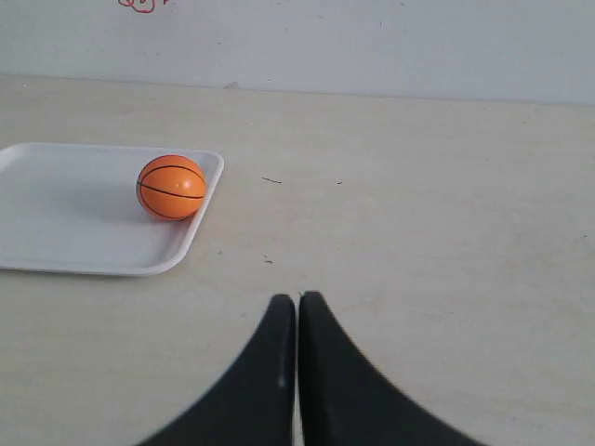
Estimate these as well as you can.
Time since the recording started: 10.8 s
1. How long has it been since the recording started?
It has been 10.8 seconds since the recording started.
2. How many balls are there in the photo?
There is one ball.
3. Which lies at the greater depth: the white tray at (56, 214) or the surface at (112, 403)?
the white tray at (56, 214)
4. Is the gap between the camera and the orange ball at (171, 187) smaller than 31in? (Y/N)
Y
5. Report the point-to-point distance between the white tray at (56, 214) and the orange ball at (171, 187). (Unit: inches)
5.2in
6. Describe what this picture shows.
A small orange basketball sits in a white tray on the left of a pale wooden surface, with the dark tip of a gripper at the bottom.
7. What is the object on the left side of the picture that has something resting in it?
It is a shallow white tray.
